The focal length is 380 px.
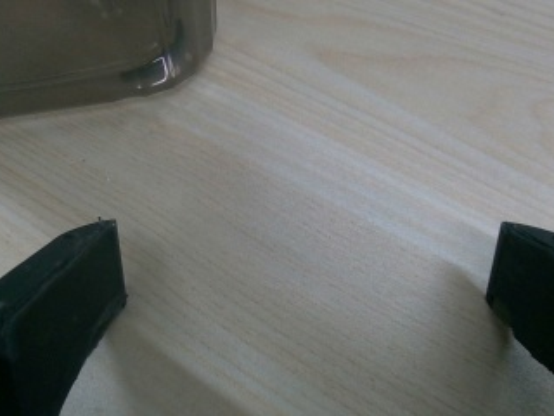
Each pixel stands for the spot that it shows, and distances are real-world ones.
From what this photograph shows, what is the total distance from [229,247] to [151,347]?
0.105 ft

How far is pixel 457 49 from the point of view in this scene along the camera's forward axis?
0.141 metres

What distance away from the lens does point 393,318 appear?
0.316ft

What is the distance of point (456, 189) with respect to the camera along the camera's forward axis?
4.48 inches

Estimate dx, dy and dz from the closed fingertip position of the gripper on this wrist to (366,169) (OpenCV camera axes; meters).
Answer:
(0.021, -0.021, 0.004)

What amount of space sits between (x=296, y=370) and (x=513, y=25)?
0.499 feet

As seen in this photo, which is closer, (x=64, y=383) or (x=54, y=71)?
(x=64, y=383)

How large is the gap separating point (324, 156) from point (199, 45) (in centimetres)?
6.3

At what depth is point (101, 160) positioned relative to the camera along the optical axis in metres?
0.117

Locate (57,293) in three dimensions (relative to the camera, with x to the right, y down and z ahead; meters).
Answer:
(-0.036, 0.014, 0.061)

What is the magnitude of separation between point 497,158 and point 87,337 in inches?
4.85

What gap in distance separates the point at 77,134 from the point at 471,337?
0.130 meters

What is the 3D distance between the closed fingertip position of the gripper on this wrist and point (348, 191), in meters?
0.020

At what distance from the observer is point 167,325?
9.5cm

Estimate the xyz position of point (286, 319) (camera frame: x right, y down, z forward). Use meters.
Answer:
(0.002, 0.028, 0.096)

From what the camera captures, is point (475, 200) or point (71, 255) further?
point (475, 200)

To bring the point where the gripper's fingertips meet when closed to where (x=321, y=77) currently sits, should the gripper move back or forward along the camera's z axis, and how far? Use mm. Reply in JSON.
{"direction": "forward", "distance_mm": 22}

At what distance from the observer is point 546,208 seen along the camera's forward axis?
111mm

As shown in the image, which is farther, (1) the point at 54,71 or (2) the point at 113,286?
(1) the point at 54,71

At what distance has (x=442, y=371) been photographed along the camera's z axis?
91 mm

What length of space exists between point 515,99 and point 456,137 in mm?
29

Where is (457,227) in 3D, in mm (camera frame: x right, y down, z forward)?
(52, 6, 108)

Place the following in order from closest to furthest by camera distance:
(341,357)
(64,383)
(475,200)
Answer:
(64,383) → (341,357) → (475,200)

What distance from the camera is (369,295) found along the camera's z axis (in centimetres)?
9.9

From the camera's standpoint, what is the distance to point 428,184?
11.4 cm

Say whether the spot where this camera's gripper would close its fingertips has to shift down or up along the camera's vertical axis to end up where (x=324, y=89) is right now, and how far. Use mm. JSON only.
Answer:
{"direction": "up", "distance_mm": 50}

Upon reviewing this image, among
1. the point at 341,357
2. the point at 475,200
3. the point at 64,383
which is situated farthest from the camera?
the point at 475,200
